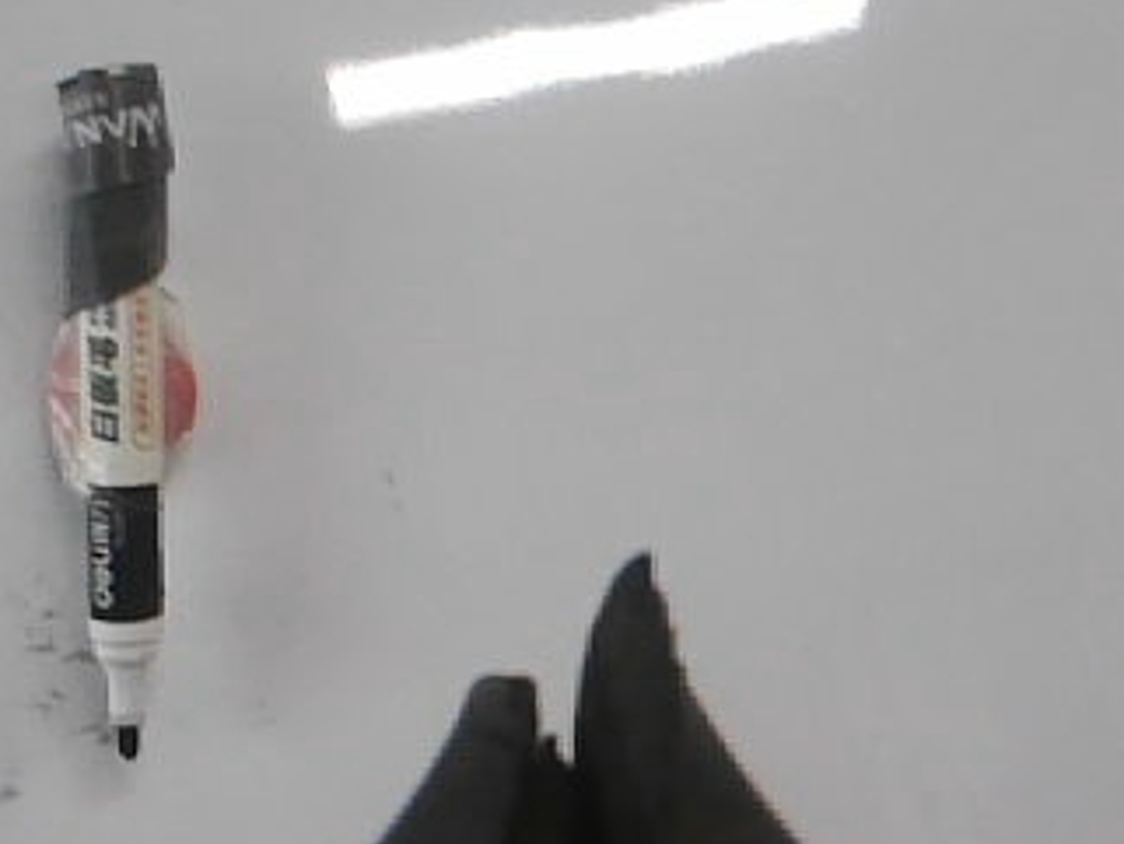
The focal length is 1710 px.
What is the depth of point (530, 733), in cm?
11.7
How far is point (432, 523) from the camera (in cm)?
38.6
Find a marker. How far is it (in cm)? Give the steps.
Position in the image: (113, 106)
Edges: (116, 68), (128, 758)
Size in pixels = √((128 − 116)² + (758 − 68)²) = 690 px
Real size ≈ 14.1 cm
Distance from the camera = focal length × real size / size in pixels = 1710 × 14.1 / 690 = 34.9 cm
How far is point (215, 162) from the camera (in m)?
0.367
